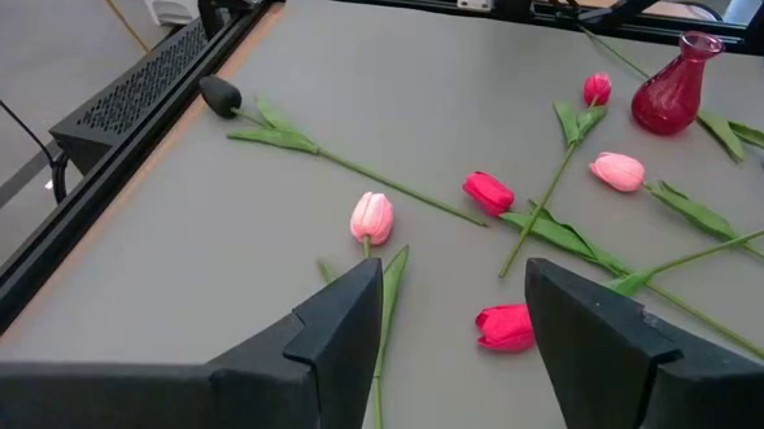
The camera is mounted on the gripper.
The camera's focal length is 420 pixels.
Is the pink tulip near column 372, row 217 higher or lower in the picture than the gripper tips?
Higher
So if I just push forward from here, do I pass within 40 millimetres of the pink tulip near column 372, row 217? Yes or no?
No
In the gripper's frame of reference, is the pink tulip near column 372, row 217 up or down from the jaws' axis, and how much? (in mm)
65 millimetres down
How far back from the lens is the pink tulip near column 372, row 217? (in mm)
Roughly 340 millimetres
